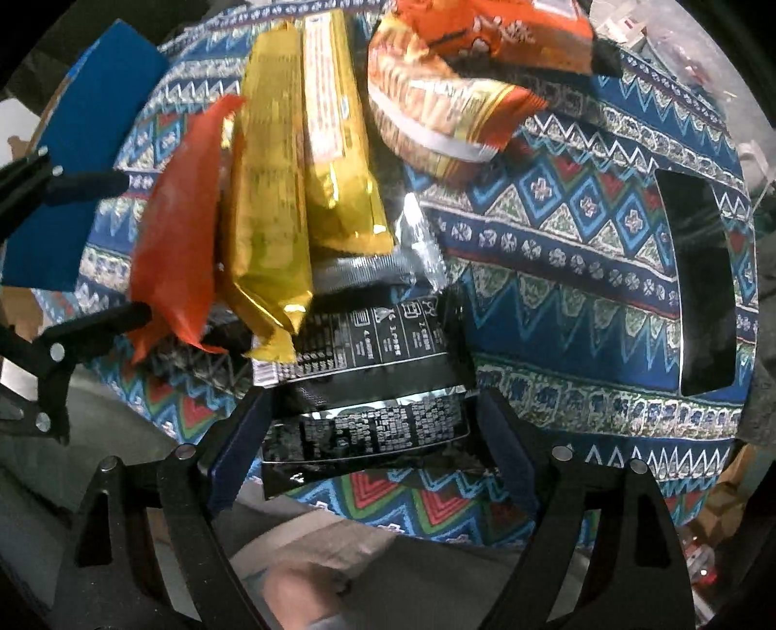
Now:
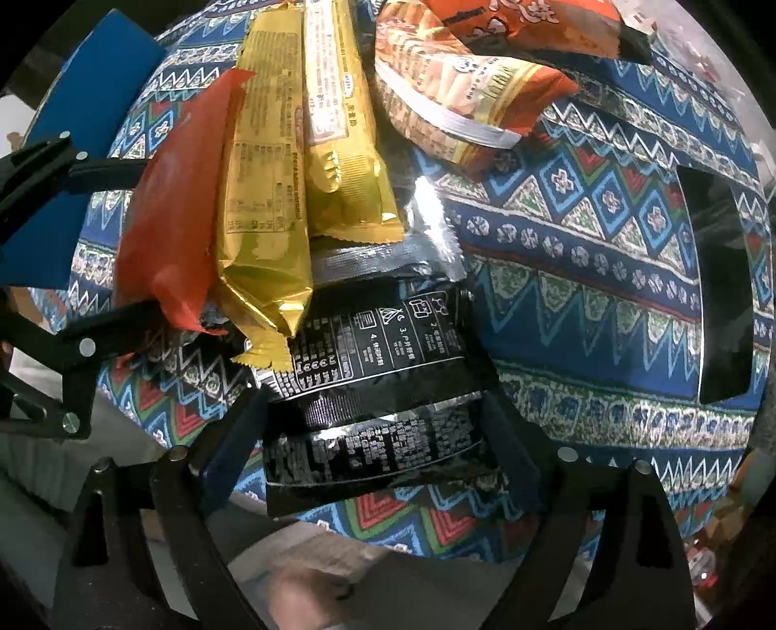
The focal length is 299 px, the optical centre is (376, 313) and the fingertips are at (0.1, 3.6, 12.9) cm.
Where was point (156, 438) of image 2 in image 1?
[165, 430]
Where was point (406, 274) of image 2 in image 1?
[395, 282]
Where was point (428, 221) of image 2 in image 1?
[415, 235]
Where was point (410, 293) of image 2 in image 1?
[401, 297]
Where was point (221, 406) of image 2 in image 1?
[228, 397]
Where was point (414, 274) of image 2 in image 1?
[402, 282]
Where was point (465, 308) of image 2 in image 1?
[453, 310]
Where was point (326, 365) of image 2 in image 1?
[324, 356]
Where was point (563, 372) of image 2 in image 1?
[543, 364]
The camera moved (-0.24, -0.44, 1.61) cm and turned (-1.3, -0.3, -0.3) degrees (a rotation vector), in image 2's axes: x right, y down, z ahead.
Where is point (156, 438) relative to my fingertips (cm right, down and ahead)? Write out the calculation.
Same point in image 1: (165, 430)
Lens distortion: too large to triangulate
Estimated depth ≈ 12.9 cm
Right of the camera ≈ -12.9 cm
Down from the camera ≈ 7.4 cm
Offset = (right, down, depth) - fingertips = (-12.9, 7.4, 12.9) - (0.1, 3.6, 12.9) = (-13.0, 3.8, 0.0) cm
Between the fingers? no
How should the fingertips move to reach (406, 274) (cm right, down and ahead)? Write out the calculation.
Same point in image 1: (395, 282)
Lens distortion: small
Corrected for the turn = (395, 282) rotated by (1.3, 0.3, 0.3) degrees = (397, 275)
Shift in x = 397 - 406 = -9 px, too small to triangulate
Estimated depth ≈ 11.3 cm
Right of the camera = (x - centre x) × depth / focal length = (406 - 376) × 11.3 / 299 = 1.1 cm
Down from the camera = (y - centre y) × depth / focal length = (274 - 313) × 11.3 / 299 = -1.5 cm
Offset = (right, down, depth) - fingertips = (1.1, -1.5, 11.3) - (0.1, 3.6, 12.9) = (1.0, -5.1, -1.6) cm
Between the fingers? no
